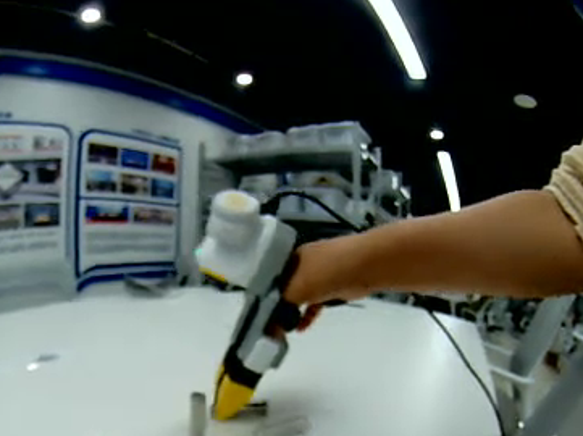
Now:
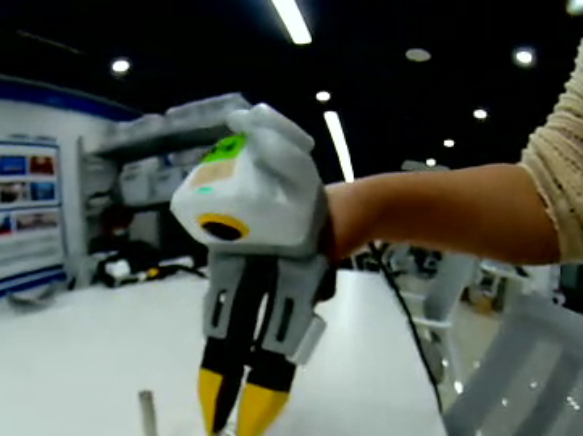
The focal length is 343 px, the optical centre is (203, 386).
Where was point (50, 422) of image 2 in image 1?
[168, 385]
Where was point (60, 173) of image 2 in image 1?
[181, 175]
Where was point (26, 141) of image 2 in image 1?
[150, 138]
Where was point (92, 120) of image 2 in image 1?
[215, 128]
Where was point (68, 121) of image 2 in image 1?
[192, 126]
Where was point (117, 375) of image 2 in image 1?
hidden
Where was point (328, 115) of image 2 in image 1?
[441, 155]
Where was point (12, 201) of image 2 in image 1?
[132, 193]
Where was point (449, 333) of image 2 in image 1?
[529, 390]
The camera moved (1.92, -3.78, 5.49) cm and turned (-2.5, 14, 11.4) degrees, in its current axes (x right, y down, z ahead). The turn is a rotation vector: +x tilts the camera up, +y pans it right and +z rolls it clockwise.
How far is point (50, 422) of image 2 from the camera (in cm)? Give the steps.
In image 1: (168, 385)
Lens distortion: too large to triangulate
Depth: about 33.7 cm
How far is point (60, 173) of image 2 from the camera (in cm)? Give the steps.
In image 1: (181, 175)
Lens distortion: too large to triangulate
Depth: about 218.1 cm
